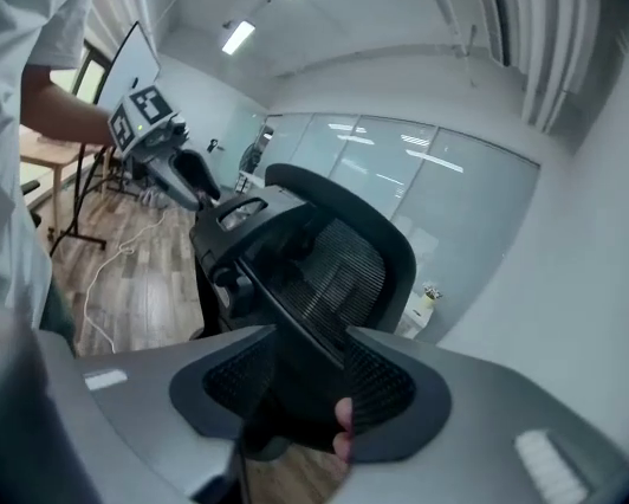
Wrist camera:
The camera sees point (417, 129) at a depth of 194.3 centimeters.
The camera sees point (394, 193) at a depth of 218.5 centimeters.
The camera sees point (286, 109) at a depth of 396.0 centimeters.
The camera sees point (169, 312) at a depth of 123.2 centimeters.
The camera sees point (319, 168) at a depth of 307.4 centimeters.
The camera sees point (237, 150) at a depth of 478.5 centimeters.
